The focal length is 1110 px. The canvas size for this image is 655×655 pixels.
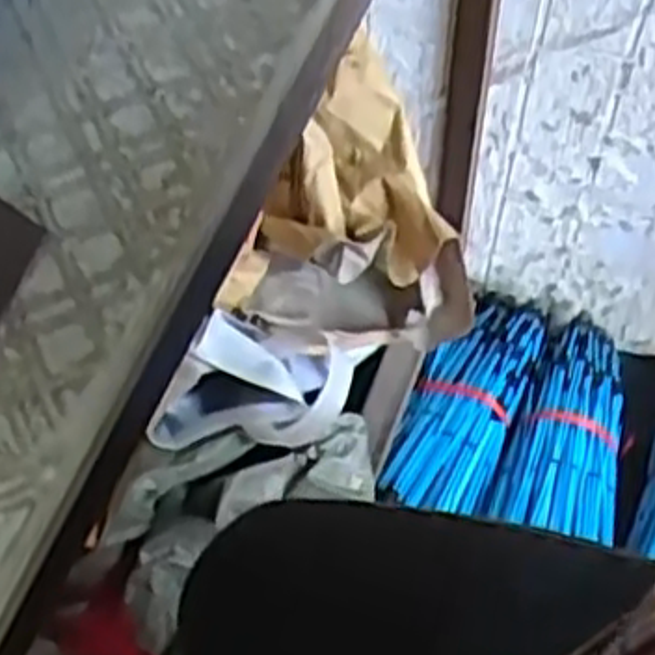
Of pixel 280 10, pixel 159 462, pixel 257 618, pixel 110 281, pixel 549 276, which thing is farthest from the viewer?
pixel 549 276

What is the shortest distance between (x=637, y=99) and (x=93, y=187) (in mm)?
700

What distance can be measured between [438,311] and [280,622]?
0.475m

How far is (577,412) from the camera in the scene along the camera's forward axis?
110.2cm

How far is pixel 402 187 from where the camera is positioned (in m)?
0.896

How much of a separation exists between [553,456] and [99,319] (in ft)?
2.582

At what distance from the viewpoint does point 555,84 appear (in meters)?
0.971

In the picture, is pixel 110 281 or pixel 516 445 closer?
pixel 110 281

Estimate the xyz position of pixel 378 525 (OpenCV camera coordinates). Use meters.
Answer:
(0.024, 0.095, 0.539)

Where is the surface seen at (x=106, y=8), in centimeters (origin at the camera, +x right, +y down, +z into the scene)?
(-8.3, -12.1, 41.4)

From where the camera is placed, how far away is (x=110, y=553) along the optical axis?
3.110ft

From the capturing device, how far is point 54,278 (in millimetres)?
340

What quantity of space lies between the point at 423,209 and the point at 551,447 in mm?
297

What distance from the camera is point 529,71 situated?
975mm

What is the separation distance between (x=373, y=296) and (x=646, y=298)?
322 mm

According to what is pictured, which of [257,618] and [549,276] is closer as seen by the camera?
[257,618]

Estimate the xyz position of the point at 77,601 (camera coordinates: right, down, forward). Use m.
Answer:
(-0.209, 0.228, 0.933)

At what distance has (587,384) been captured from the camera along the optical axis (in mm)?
1128

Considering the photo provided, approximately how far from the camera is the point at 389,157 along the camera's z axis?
3.264 ft

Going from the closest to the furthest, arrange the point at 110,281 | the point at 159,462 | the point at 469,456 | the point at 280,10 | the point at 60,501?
the point at 60,501 → the point at 110,281 → the point at 280,10 → the point at 159,462 → the point at 469,456

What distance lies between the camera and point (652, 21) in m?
0.886

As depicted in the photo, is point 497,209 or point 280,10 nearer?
point 280,10

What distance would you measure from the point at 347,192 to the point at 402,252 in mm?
82
